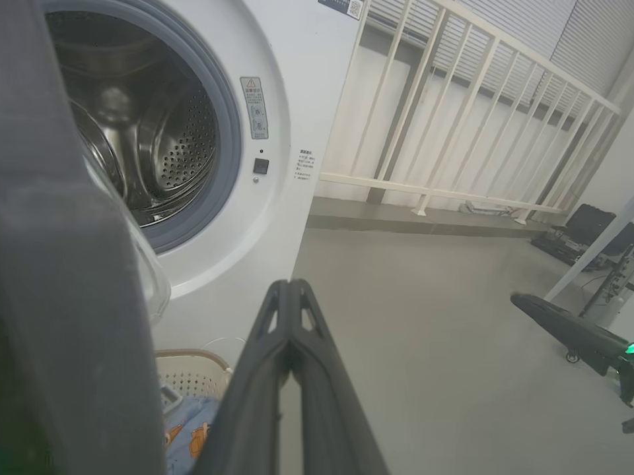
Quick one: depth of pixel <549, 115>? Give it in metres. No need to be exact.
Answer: 1.98 metres.
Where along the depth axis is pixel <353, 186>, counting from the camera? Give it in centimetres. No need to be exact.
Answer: 184 centimetres.
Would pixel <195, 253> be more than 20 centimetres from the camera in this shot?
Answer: Yes.
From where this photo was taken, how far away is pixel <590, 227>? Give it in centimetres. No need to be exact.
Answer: 226 centimetres.
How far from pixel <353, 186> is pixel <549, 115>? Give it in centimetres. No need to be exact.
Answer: 125 centimetres.
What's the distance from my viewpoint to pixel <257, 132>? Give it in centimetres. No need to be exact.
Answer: 47 centimetres.
